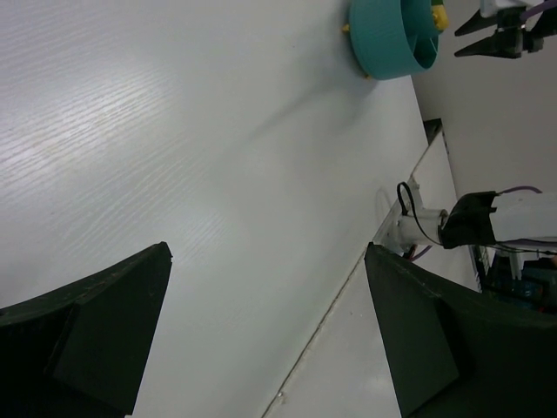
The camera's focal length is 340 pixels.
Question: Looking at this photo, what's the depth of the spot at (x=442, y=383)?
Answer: 8.1cm.

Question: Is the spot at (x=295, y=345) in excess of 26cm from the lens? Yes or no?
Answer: Yes.

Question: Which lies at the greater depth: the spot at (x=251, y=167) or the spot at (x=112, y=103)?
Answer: The spot at (x=251, y=167).

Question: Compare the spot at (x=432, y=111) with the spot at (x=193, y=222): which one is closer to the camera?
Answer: The spot at (x=193, y=222).

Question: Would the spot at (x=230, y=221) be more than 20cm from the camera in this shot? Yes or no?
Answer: Yes.

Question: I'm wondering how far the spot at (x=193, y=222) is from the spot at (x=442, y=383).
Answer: 27.9cm.

